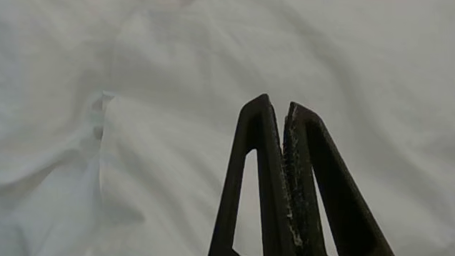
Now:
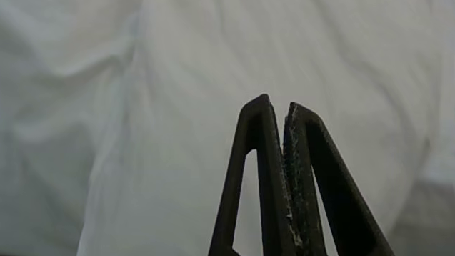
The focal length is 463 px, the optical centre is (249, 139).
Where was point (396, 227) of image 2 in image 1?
out of view
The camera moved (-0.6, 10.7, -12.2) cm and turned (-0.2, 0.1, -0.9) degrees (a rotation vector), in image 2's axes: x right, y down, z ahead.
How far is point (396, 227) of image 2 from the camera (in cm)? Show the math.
Match in image 1: out of view, so can't triangulate
Estimated depth ≈ 52.3 cm
